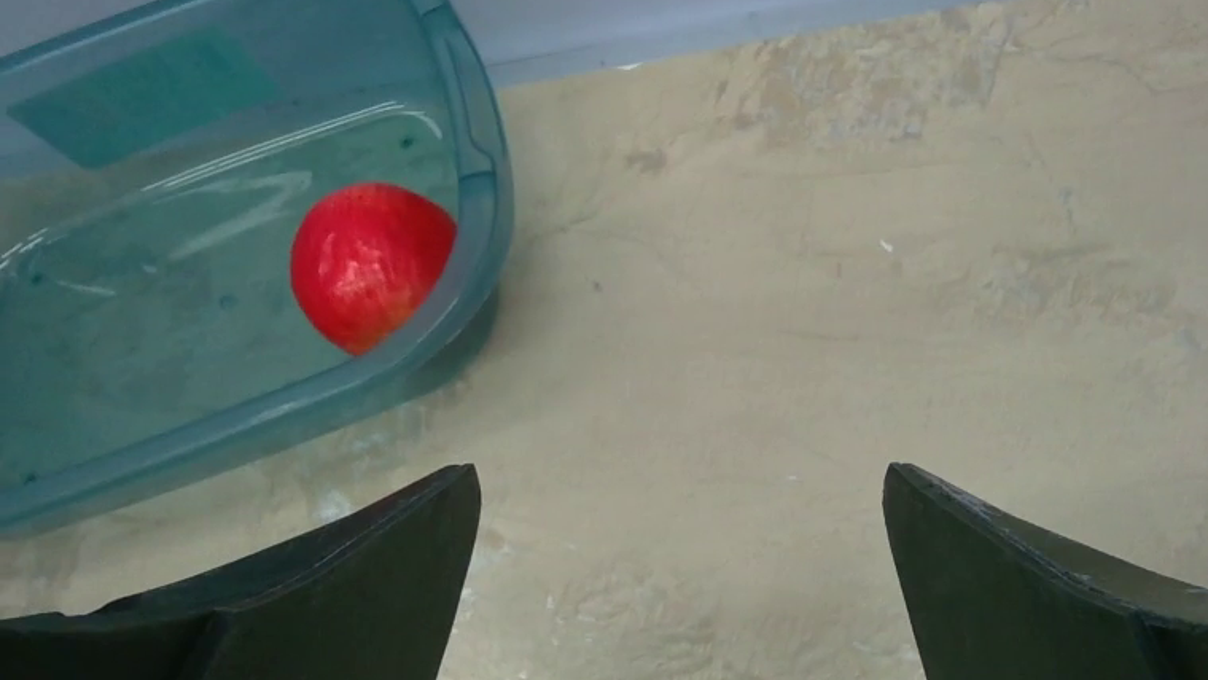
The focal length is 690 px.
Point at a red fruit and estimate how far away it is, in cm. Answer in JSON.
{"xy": [377, 234], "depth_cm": 29.0}
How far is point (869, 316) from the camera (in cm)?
32.9
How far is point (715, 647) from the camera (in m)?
0.289
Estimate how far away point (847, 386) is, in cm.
31.9
